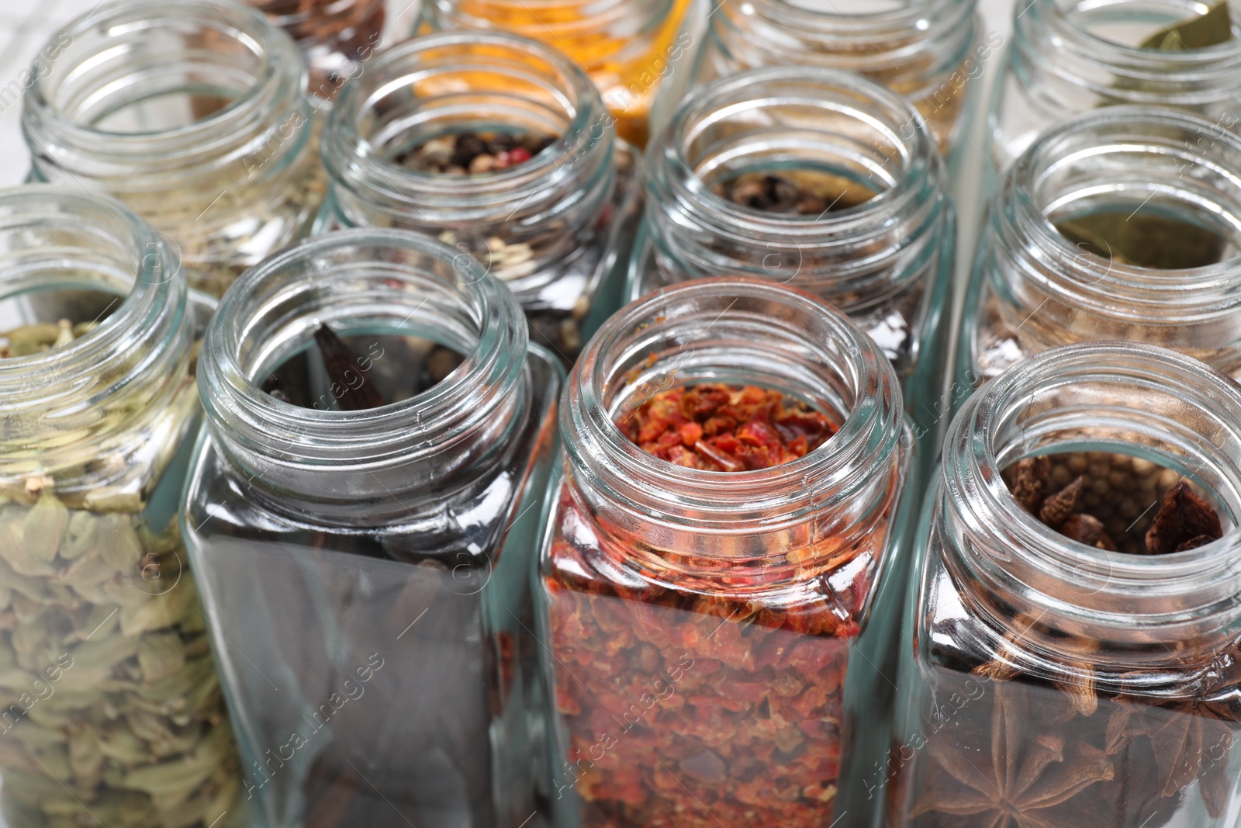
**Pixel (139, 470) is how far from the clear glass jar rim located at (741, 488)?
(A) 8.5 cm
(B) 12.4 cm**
(A) 8.5 cm

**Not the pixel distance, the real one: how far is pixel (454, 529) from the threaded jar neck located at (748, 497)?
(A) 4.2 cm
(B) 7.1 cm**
(A) 4.2 cm

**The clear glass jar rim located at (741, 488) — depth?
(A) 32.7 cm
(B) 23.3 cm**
(B) 23.3 cm

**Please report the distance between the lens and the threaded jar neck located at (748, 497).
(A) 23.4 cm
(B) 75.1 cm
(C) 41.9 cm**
(A) 23.4 cm

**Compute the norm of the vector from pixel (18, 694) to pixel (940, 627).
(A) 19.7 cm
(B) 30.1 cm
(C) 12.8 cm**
(C) 12.8 cm

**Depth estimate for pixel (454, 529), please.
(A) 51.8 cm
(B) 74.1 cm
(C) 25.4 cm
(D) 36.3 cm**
(C) 25.4 cm

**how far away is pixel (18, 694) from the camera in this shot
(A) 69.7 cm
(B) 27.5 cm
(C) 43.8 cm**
(B) 27.5 cm

